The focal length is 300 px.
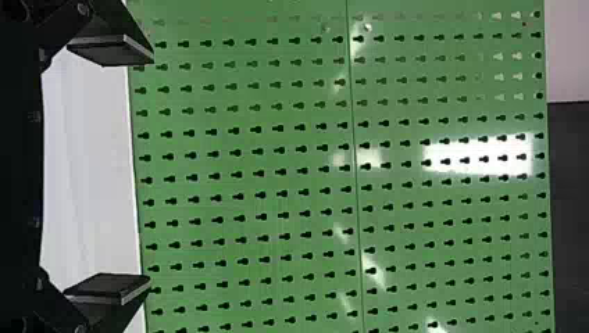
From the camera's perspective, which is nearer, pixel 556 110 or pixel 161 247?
pixel 161 247

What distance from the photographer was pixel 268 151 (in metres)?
0.623

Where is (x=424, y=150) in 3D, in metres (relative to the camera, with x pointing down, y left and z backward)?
(-0.039, -0.284, -0.650)

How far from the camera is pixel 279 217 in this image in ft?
2.140

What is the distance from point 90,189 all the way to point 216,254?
271 mm

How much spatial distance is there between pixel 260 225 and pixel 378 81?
40.2 cm

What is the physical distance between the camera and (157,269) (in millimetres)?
620

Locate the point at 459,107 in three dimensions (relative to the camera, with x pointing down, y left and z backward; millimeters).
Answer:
(-134, -364, -656)

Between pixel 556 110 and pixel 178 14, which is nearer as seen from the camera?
pixel 178 14

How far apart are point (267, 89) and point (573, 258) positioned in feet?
2.930

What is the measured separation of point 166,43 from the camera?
622 millimetres

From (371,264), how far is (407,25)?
1.717ft

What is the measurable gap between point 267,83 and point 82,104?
355 mm

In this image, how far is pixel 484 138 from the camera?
666 millimetres

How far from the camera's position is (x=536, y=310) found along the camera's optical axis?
67.7cm

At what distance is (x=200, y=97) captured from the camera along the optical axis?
2.007 ft

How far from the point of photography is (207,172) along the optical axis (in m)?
0.614

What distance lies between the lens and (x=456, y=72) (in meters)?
0.655

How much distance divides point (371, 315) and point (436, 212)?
0.871ft

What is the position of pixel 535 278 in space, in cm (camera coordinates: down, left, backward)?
(24.9, -54.9, -67.4)
